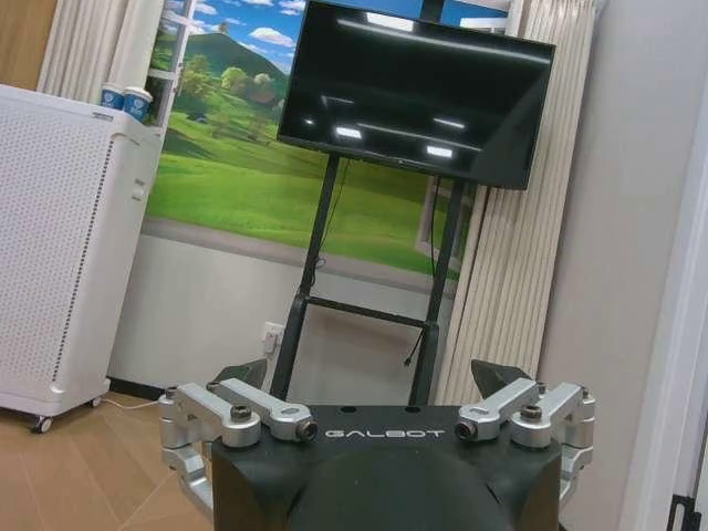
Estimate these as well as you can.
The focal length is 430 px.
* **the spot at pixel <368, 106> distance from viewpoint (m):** 1.6
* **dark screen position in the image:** <413, 95>
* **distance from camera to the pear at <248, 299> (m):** Not visible.
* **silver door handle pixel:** Not found.
